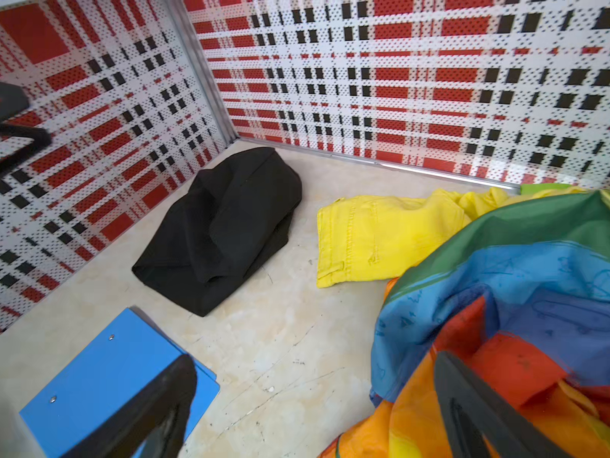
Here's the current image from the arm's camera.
Query: hey which is further back, the surface at x=284, y=45 or the surface at x=388, y=321
Result: the surface at x=284, y=45
Query: Which is the more distant of the surface at x=38, y=444 and the surface at x=23, y=134?
Result: the surface at x=38, y=444
Query: Relative to the camera, is the surface at x=125, y=128 farther off than the surface at x=219, y=327? Return a boolean.
Result: true
